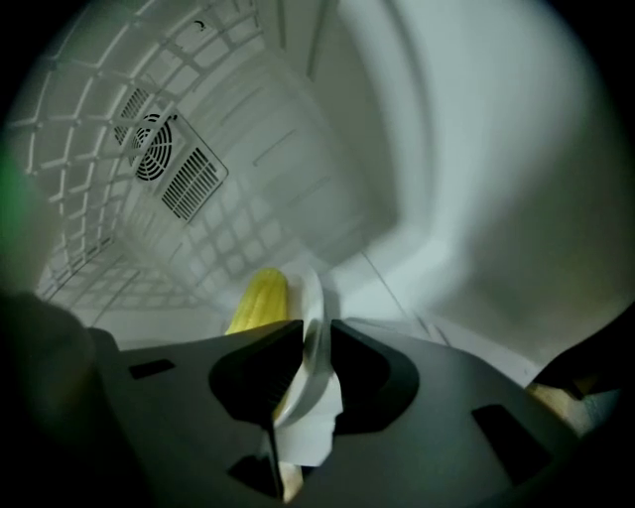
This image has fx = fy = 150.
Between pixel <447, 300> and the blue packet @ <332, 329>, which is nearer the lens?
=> I can't see the blue packet here.
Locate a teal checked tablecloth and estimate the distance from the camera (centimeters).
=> I don't see a teal checked tablecloth.
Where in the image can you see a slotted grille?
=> <193, 184>
